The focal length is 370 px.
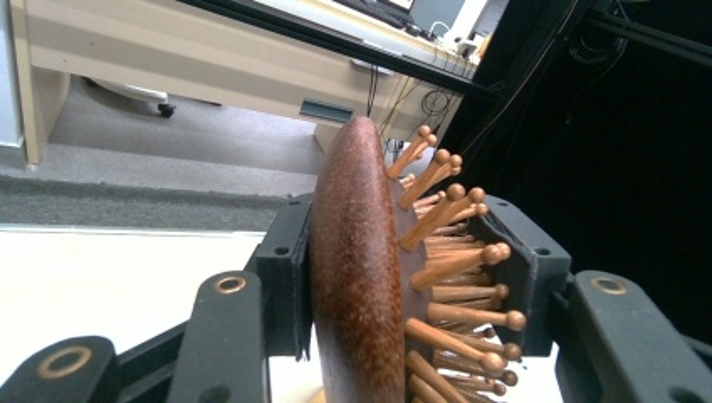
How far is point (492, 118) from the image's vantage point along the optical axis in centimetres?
125.3

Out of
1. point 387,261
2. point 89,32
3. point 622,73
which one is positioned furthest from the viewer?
point 622,73

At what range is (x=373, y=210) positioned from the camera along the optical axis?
7.8 centimetres

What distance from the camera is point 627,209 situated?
3.610ft

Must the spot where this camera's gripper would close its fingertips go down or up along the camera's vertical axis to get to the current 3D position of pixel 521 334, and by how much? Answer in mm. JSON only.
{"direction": "down", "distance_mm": 24}

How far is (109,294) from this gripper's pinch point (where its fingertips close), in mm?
255

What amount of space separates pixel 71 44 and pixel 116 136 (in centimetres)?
47.3

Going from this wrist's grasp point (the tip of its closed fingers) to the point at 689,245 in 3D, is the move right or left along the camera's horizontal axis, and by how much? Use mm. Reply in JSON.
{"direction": "right", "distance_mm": 875}

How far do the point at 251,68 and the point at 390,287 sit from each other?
1288mm

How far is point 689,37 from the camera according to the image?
3.141ft

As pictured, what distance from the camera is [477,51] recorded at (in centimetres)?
153.1

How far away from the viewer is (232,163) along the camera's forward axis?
1.57 meters

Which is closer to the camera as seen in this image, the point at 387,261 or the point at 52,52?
the point at 387,261

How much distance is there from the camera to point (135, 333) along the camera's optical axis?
0.807 feet

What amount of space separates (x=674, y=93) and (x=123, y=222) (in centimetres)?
163.5

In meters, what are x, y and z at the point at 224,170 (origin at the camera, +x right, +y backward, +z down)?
(-0.551, -1.511, -0.129)

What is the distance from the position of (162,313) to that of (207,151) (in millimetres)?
1421

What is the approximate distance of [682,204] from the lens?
3.214ft

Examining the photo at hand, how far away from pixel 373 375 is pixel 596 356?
0.04 meters

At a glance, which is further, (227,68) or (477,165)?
(477,165)

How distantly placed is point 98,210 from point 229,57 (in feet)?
2.05

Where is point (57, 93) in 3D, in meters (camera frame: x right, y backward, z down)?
(-1.089, -1.316, -0.395)

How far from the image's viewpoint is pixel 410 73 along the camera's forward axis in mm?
1062

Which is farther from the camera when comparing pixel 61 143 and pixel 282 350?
pixel 61 143

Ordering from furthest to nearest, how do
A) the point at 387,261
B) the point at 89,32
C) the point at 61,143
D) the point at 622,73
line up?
the point at 61,143 > the point at 622,73 > the point at 89,32 > the point at 387,261

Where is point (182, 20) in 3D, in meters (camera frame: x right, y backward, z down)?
(-0.510, -1.056, -0.527)

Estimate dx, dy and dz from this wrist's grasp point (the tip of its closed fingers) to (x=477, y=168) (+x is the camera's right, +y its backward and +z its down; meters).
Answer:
(0.443, -1.253, -0.131)
